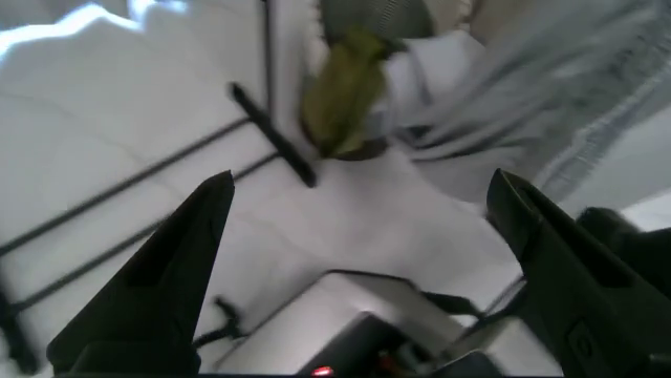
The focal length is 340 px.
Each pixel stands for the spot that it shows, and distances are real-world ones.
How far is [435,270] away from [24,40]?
133.0 centimetres

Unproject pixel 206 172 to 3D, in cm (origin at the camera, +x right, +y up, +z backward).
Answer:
(-33.8, 4.6, -90.4)

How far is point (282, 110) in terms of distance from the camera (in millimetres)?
1029

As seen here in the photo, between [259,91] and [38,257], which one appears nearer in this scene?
[38,257]

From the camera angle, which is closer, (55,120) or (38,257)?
(38,257)

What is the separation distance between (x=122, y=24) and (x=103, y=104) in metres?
0.300

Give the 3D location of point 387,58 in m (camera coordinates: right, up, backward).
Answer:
(0.087, 0.211, -0.544)

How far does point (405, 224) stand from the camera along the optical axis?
93.4cm

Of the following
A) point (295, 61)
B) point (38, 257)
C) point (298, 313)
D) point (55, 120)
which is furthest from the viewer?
point (295, 61)

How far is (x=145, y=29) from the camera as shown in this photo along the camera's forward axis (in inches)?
42.43

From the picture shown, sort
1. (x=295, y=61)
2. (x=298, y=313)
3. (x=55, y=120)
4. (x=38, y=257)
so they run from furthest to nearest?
(x=295, y=61) → (x=55, y=120) → (x=38, y=257) → (x=298, y=313)

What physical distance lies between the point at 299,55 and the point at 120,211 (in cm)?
71.0

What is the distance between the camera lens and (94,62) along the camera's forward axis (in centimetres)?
99.9

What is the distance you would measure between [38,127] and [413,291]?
1033 millimetres

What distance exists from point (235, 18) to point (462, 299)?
1.115m

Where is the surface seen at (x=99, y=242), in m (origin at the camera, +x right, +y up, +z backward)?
(-0.555, -0.123, -0.799)

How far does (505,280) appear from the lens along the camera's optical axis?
91.4 cm

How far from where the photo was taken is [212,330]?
753 millimetres

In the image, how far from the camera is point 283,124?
100.7 cm

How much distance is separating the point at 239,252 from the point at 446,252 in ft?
1.779

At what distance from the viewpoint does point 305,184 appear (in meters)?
0.931

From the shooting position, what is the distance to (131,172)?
2.895ft
